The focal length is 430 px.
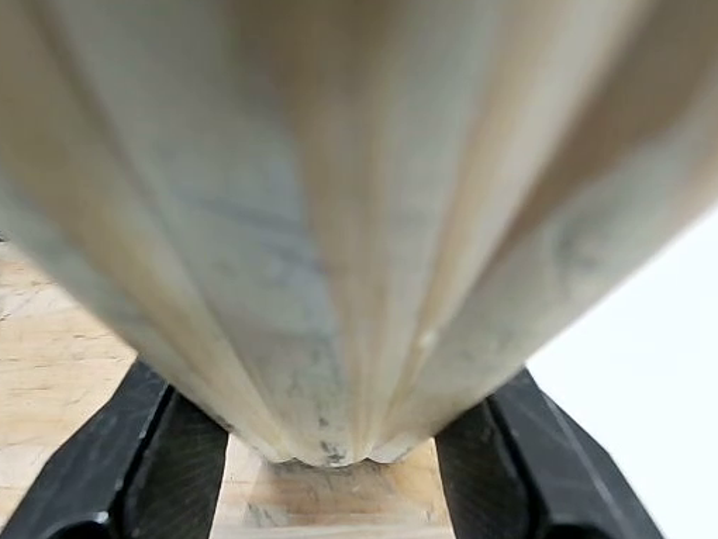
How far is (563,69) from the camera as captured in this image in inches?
1.51

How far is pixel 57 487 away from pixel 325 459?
4.9 cm

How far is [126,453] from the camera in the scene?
0.181ft

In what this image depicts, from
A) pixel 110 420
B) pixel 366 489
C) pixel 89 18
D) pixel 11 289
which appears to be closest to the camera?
pixel 89 18

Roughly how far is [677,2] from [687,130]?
0.036 feet

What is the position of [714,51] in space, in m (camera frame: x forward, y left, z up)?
(0.038, -0.029, 0.018)

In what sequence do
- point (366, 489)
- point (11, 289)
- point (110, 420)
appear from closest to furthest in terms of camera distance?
point (110, 420), point (366, 489), point (11, 289)

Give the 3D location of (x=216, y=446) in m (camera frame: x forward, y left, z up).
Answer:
(0.076, 0.027, -0.033)

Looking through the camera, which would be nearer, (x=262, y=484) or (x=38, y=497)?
(x=38, y=497)

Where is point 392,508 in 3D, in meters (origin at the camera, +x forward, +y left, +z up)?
(0.094, -0.008, -0.055)

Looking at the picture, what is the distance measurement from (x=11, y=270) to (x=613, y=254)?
0.19 m

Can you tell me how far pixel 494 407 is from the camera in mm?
63

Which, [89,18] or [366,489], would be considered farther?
[366,489]

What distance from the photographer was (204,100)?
38mm

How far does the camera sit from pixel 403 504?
0.310 feet

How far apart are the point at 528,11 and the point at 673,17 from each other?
12 millimetres

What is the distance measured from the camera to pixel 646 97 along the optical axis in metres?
0.04

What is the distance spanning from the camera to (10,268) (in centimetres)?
15.3

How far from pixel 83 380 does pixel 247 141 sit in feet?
0.37

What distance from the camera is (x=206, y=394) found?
0.06 m

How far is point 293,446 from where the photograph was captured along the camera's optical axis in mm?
80

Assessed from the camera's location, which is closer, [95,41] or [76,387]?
[95,41]

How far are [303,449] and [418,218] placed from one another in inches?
2.27
